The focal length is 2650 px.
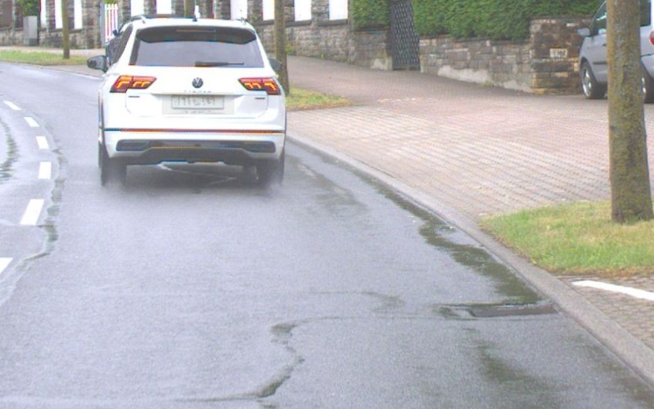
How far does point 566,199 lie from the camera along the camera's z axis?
20.9m

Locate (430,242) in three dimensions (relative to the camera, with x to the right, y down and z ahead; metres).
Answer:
(0.73, 0.27, 18.57)

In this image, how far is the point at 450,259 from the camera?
1752 centimetres

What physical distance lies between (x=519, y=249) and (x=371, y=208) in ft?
13.7

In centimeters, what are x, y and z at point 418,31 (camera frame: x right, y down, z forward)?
(197, -369, 5676)

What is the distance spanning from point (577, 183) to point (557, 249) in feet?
20.6

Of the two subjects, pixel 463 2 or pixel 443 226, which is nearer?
pixel 443 226

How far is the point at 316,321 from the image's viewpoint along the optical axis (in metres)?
13.9

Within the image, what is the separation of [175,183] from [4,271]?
836 cm

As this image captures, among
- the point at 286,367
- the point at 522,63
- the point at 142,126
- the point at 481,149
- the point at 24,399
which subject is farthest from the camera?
the point at 522,63

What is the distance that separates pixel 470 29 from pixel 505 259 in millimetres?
34968

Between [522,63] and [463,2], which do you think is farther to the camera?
[463,2]

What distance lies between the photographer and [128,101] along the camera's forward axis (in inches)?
996

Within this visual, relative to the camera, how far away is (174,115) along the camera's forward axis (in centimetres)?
2495

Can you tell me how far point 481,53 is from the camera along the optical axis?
50.8 m

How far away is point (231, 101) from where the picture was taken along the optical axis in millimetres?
24943

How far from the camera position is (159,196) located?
2490cm

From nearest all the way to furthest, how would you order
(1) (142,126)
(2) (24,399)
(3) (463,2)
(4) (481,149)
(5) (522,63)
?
(2) (24,399)
(1) (142,126)
(4) (481,149)
(5) (522,63)
(3) (463,2)

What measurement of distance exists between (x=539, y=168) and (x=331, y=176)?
202 cm

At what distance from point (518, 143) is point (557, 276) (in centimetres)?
1325

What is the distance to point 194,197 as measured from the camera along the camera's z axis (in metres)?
25.0

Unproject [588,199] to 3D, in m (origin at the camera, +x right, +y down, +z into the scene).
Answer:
(2.07, -0.04, 21.04)
